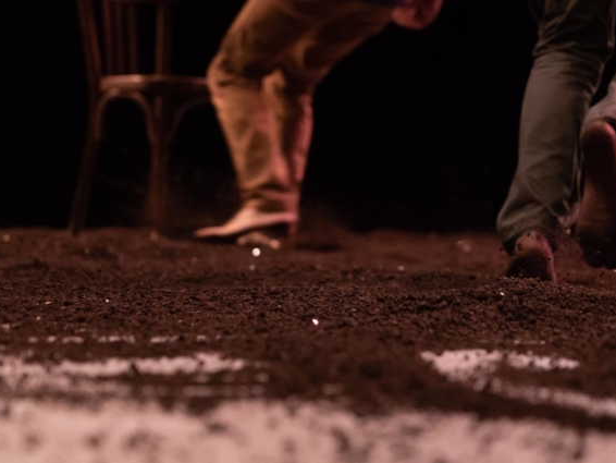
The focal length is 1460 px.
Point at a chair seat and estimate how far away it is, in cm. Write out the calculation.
Location: (156, 84)
Opposite edges: (100, 82), (208, 88)
Span in pixels = sqrt((208 - 100)^2 + (88 - 82)^2) = 108 px
True span ≈ 33.4 cm
Depth = focal length * true span / span in pixels = 1460 * 33.4 / 108 = 451.5 cm
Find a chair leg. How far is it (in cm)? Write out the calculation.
Location: (159, 167)
Opposite edges: (156, 236), (160, 97)
Span in pixels = sqrt((160 - 156)^2 + (236 - 97)^2) = 139 px
True span ≈ 44.1 cm
Depth = focal length * true span / span in pixels = 1460 * 44.1 / 139 = 463.2 cm
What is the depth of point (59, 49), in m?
5.46
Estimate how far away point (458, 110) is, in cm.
542.8
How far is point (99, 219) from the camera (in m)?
5.54
